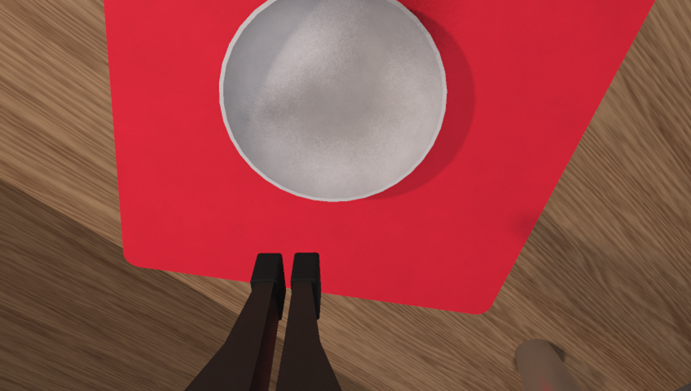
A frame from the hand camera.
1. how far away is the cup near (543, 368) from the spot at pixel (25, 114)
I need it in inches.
23.8 in
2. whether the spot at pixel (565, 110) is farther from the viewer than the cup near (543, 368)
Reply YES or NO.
NO
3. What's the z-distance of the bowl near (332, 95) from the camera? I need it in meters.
0.374 m
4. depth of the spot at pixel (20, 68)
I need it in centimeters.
36.3 cm
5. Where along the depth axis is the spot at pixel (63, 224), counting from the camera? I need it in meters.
1.440 m
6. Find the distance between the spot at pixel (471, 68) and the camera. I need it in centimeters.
36.8 cm
